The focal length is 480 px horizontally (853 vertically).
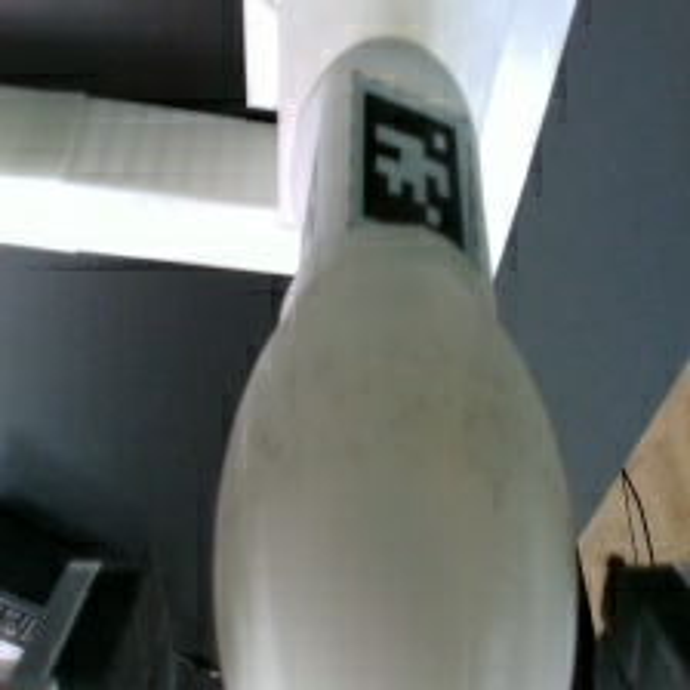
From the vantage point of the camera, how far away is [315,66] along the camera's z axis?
0.12m

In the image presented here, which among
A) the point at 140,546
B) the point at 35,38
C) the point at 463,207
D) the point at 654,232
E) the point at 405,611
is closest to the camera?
the point at 405,611

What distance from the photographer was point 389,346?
2.80 inches

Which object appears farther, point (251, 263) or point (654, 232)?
point (654, 232)

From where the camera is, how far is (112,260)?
23.5 centimetres

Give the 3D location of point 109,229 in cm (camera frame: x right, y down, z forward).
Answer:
(-9.2, -2.4, 18.6)

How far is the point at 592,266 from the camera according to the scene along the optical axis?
24.6 centimetres

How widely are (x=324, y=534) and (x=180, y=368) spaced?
228 mm

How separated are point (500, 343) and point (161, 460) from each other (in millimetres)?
276

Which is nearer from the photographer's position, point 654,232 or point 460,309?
point 460,309

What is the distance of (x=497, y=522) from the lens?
67mm

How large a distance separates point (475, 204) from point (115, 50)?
0.15 m

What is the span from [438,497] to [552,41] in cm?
12.3

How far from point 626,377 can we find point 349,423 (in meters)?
0.27

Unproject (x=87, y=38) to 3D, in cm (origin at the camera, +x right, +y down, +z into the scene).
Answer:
(-9.9, -6.4, 18.5)

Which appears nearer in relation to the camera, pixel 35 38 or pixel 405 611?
pixel 405 611

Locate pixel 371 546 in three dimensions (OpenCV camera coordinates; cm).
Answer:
(0.3, 1.5, 6.2)

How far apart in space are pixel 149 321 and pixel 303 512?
21.5 centimetres

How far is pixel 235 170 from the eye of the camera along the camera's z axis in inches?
7.46

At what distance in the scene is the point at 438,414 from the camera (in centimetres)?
6.8

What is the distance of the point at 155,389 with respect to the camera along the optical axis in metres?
0.28

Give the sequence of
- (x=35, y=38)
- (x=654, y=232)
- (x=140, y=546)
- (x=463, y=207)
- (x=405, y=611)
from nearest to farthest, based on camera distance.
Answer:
(x=405, y=611), (x=463, y=207), (x=35, y=38), (x=654, y=232), (x=140, y=546)

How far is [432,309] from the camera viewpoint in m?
0.08
